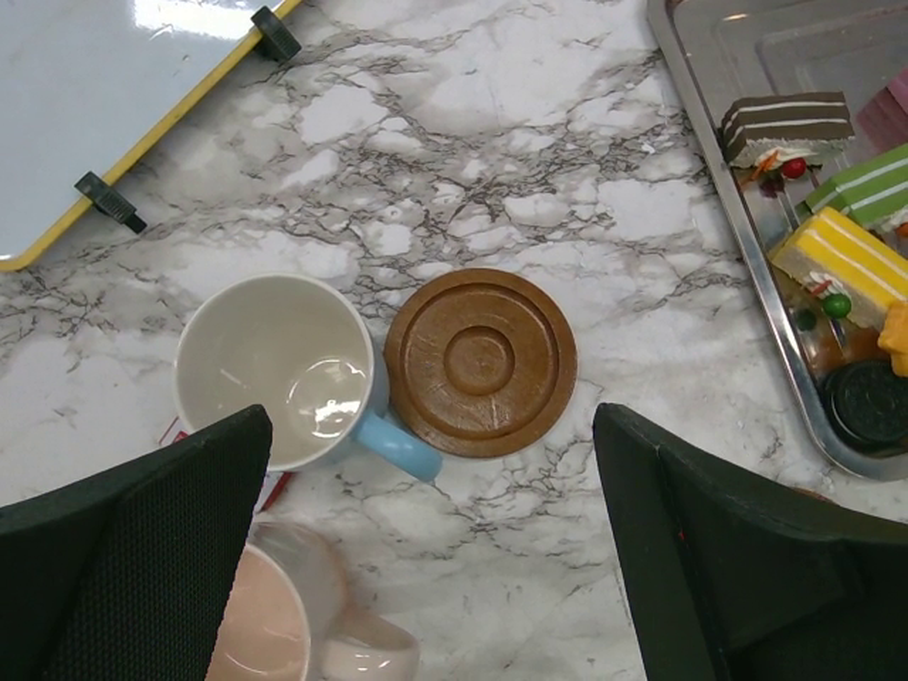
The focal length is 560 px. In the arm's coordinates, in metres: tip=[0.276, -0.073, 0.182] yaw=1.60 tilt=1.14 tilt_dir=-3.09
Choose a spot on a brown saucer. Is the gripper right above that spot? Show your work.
Brown saucer: at (480, 351)
Spot straight below the gripper: (458, 458)
Error right in the image: about 0.013 m
Error up in the image: about 0.061 m
Image right, in the arm's axes = (cos(yaw), sin(yaw)) = (cos(1.60), sin(1.60)) = (-0.029, 1.000)
Image up, in the arm's axes = (-sin(yaw), cos(yaw)) = (-1.000, -0.029)
Move = error right * image right + error up * image up = 0.013 * (-0.029, 1.000) + 0.061 * (-1.000, -0.029) = (-0.061, 0.011) m
Target = tip + move = (0.276, -0.073) + (-0.061, 0.011) = (0.215, -0.062) m
Length of the move = sqrt((-0.061)^2 + 0.011^2) = 0.062 m
Lined up (within 0.02 m)? 0.062 >= 0.02, so no
